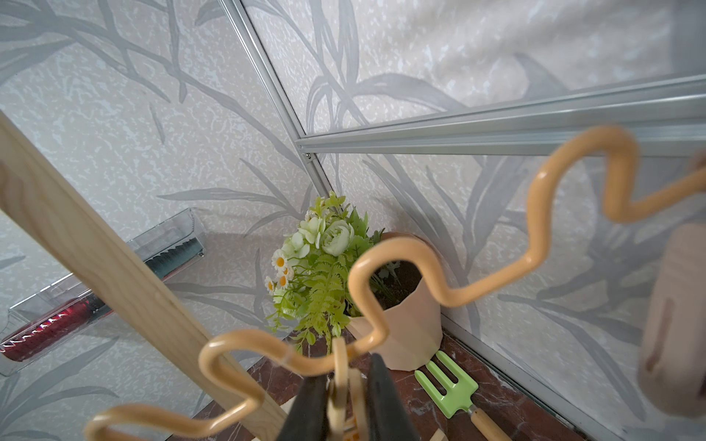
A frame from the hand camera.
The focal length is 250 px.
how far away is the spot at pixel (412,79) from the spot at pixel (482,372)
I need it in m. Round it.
They're about 0.43 metres apart.
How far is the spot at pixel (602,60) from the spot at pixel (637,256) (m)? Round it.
About 0.15 metres apart.
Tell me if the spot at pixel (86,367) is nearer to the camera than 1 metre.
yes
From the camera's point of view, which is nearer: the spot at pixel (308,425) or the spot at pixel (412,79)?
The spot at pixel (308,425) is closer.
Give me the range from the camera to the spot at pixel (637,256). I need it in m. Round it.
Around 0.20 metres.
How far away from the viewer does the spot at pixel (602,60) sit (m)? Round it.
Approximately 0.16 metres.
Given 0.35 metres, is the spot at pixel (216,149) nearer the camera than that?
no
